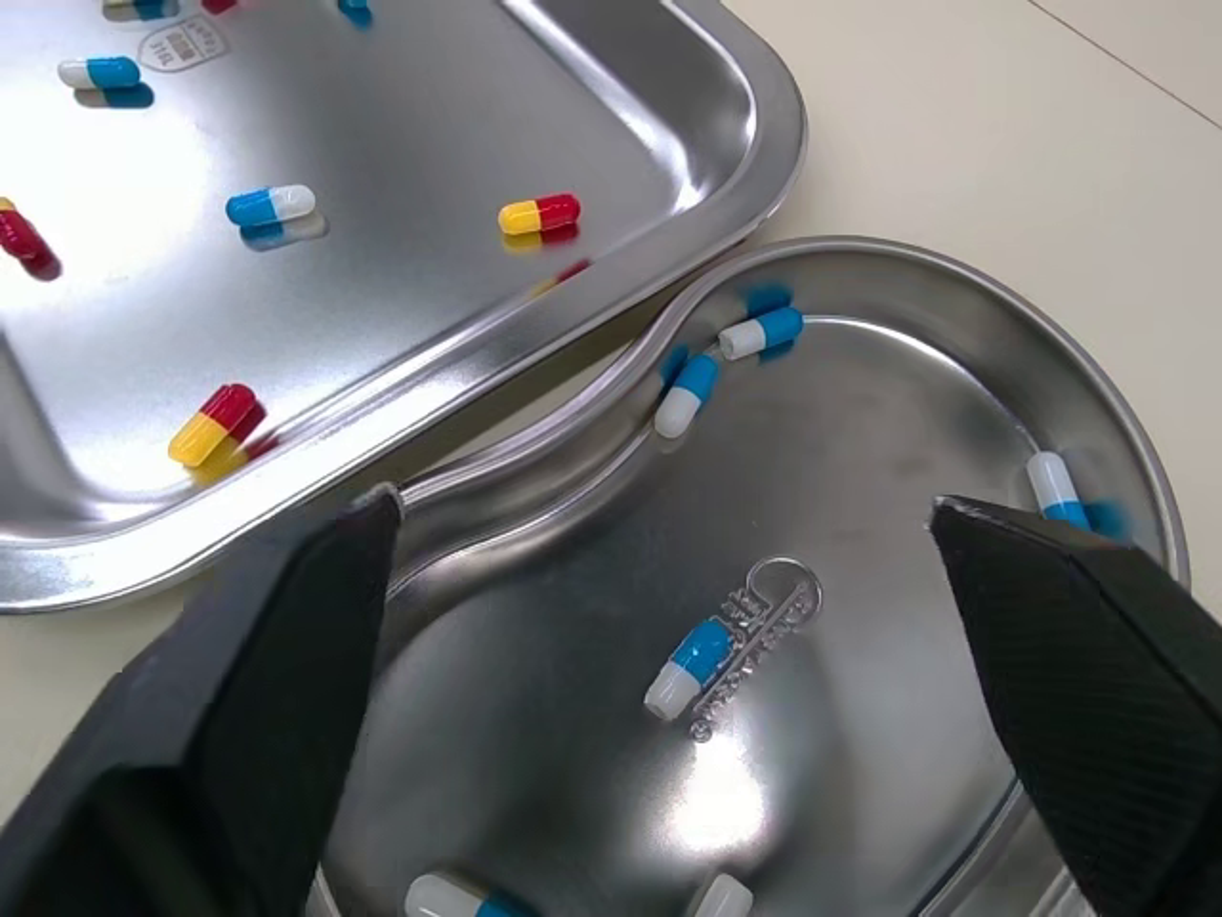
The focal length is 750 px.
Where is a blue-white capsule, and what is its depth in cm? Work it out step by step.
Pixel: (270, 205)
Edges: (226, 211), (316, 198)
Span in the image = √((316 - 226)² + (211 - 198)²) = 91 px
Physical span ≈ 2.1 cm
Depth = focal length · physical span / span in the image = 750 · 2.1 / 91 = 17.3 cm
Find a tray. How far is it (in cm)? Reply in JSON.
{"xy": [422, 115], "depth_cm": 20.9}
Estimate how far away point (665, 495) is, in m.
0.157
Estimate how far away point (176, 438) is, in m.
0.154
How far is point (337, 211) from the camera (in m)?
0.193
